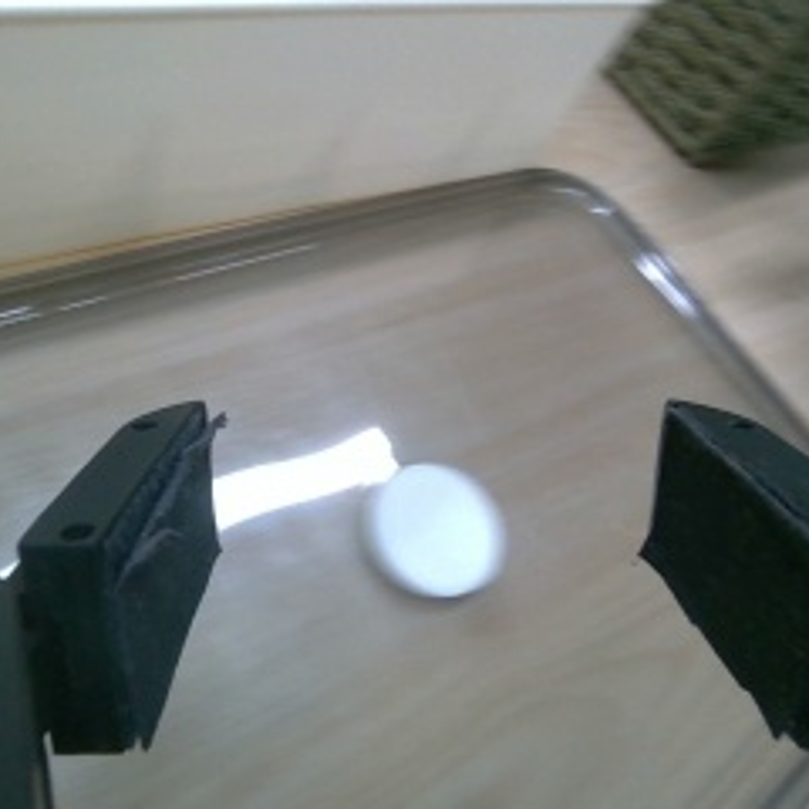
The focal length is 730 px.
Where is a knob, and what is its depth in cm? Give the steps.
Position in the image: (433, 527)
Edges: (433, 463), (433, 598)
Apparent span = 598 − 463 = 135 px
Actual span ≈ 3.5 cm
Depth = focal length × actual span ÷ apparent span = 730 × 3.5 ÷ 135 = 18.9 cm
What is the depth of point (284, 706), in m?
0.155
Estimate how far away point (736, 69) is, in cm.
30.7
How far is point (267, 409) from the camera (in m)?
0.192
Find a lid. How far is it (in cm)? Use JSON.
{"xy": [156, 389], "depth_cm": 18.4}
